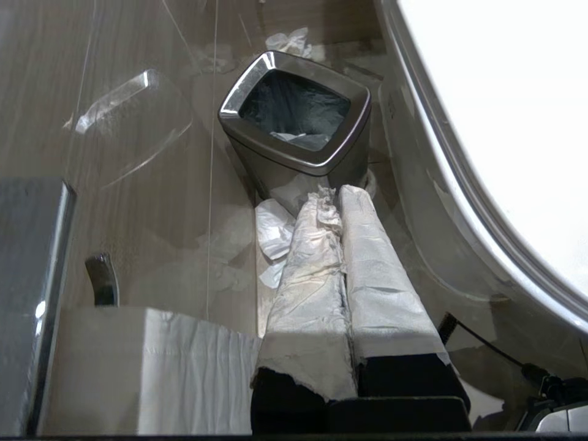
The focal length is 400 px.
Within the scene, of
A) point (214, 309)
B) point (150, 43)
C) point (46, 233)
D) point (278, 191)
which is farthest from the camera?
point (278, 191)

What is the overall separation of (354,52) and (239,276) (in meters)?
0.703

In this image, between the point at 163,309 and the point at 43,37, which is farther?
the point at 163,309

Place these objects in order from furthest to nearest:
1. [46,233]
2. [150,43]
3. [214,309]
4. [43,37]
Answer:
1. [214,309]
2. [150,43]
3. [43,37]
4. [46,233]

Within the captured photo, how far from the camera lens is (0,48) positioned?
251 millimetres

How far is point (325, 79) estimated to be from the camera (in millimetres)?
673

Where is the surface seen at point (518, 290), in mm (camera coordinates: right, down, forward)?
(227, 71, 396)

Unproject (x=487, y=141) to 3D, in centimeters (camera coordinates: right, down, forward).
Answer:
(19.8, -8.1, 40.2)

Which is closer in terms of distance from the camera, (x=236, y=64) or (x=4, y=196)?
(x=4, y=196)

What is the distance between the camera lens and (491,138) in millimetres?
402

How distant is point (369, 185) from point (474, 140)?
0.517m

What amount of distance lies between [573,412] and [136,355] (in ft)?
1.745

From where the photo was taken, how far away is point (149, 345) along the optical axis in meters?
0.223

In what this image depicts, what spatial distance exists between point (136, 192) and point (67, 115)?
11.1 cm

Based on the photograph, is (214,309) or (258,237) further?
(258,237)

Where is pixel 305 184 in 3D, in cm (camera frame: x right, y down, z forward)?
(2.1, -6.1, 67.2)

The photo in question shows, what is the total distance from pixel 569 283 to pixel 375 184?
1.946 feet

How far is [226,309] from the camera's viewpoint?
0.665m

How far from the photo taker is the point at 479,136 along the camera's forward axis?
1.329 feet

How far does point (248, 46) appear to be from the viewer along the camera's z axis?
3.506ft

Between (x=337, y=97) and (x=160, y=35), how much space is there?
29.8 cm

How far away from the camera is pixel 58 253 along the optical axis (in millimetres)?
136

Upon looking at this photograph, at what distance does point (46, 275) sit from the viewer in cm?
13.2
